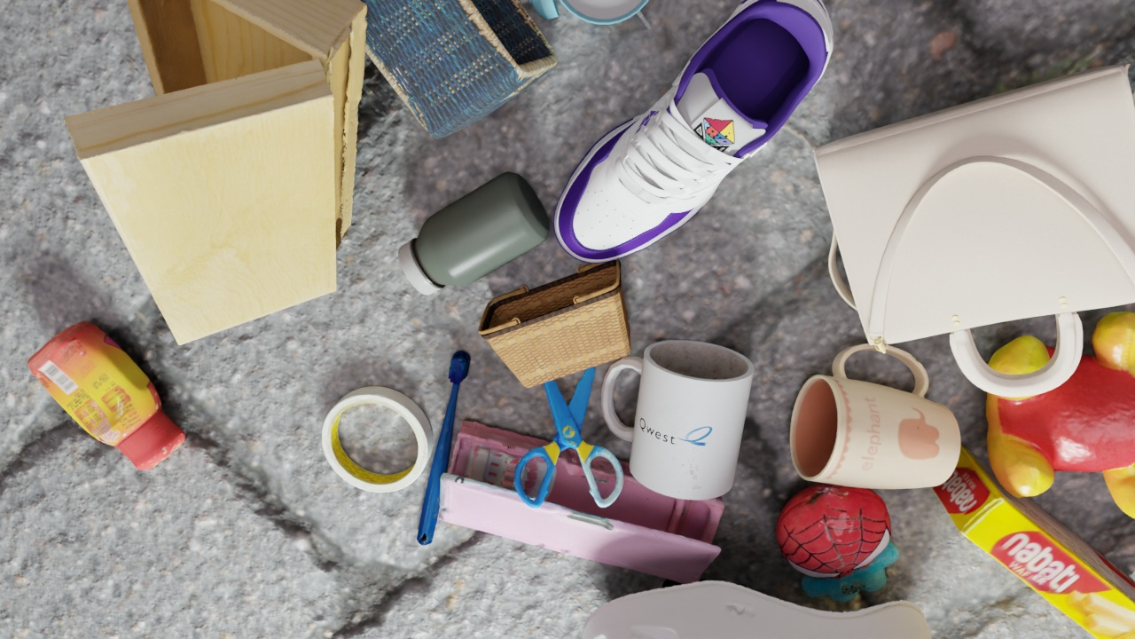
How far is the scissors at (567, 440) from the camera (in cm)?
64.5
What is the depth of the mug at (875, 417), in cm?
62.2
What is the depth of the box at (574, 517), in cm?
67.3
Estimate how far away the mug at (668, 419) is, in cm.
63.9
